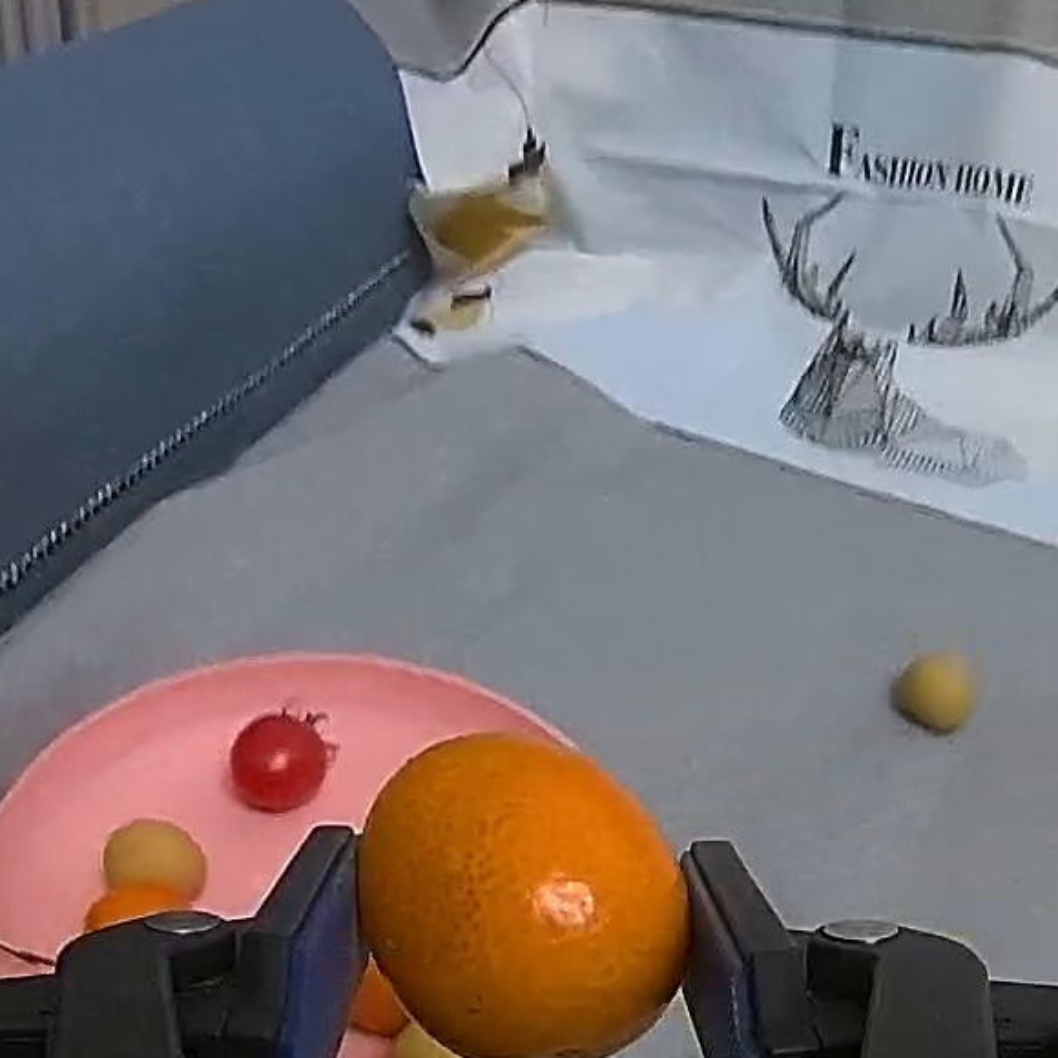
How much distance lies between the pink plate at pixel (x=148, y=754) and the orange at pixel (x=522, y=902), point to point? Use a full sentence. Measured point to point, the pink plate at pixel (x=148, y=754) and the orange at pixel (x=522, y=902) are 340 mm apart.
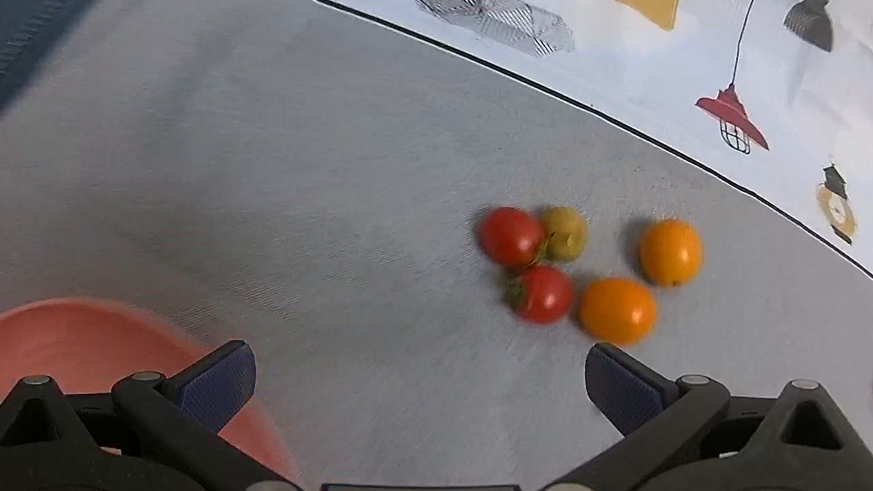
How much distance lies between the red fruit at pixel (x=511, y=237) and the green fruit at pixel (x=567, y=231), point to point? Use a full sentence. Measured point to point, the red fruit at pixel (x=511, y=237) and the green fruit at pixel (x=567, y=231) are 32 mm apart.
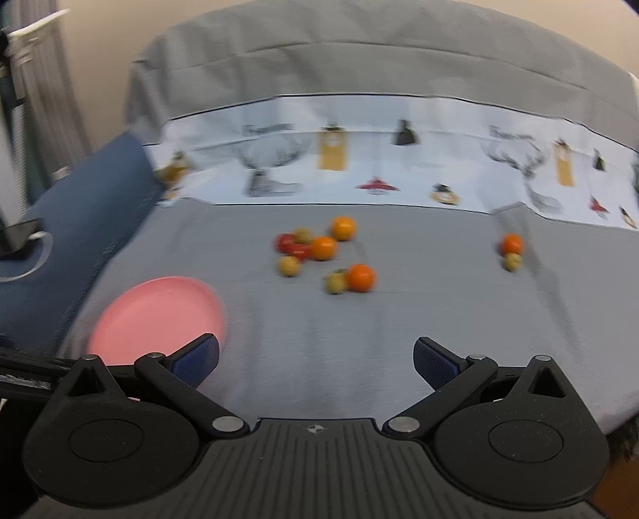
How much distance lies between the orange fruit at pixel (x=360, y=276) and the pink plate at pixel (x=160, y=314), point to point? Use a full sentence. Measured point to point, the orange fruit at pixel (x=360, y=276) and the pink plate at pixel (x=160, y=314) are 274 mm apart.
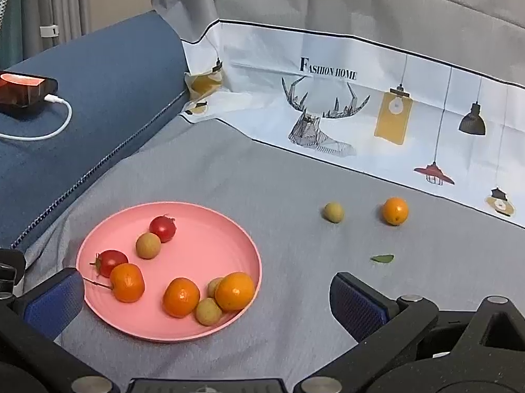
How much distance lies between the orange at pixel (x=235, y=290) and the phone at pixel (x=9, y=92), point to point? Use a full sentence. Measured point to point, the orange at pixel (x=235, y=290) and the phone at pixel (x=9, y=92) are 332 mm apart.
